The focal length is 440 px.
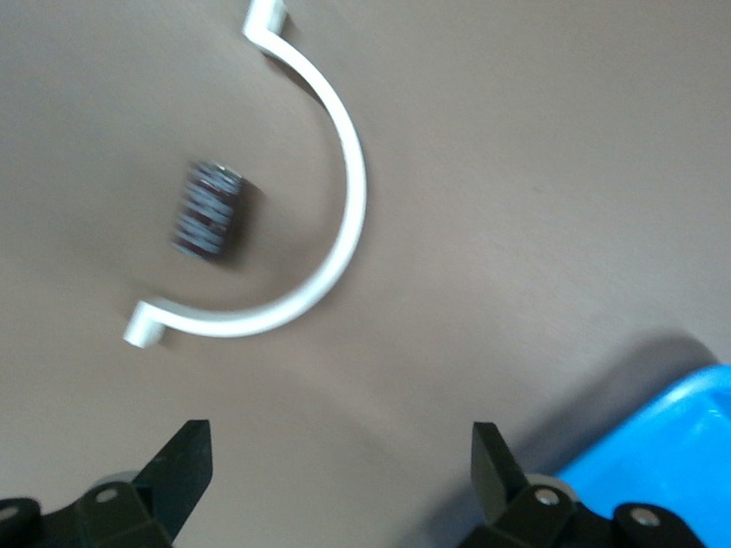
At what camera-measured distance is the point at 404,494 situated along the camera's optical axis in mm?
295

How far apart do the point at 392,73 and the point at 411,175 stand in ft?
0.181

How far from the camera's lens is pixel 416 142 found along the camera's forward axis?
0.809 feet

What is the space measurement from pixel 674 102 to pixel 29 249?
1.235 ft

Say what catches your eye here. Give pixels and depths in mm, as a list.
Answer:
- white curved clip (355, 206): 229 mm
- electrolytic capacitor (209, 210): 224 mm

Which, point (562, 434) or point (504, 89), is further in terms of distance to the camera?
point (562, 434)

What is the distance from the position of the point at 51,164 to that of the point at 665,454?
418 mm

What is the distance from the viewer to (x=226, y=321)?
24.0 centimetres

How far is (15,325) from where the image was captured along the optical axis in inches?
10.35

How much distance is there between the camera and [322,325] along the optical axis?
26.8cm

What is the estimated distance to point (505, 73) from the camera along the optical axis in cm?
24.0

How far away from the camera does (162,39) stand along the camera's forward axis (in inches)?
9.12

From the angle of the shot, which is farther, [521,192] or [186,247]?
[521,192]

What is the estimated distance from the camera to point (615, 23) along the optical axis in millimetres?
236

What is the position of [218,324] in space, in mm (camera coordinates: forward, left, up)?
(240, 82, -25)

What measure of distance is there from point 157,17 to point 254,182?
9.6cm

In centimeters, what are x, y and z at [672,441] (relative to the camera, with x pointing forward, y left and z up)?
(29.0, -20.0, -10.7)

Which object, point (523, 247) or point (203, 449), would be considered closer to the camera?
point (203, 449)
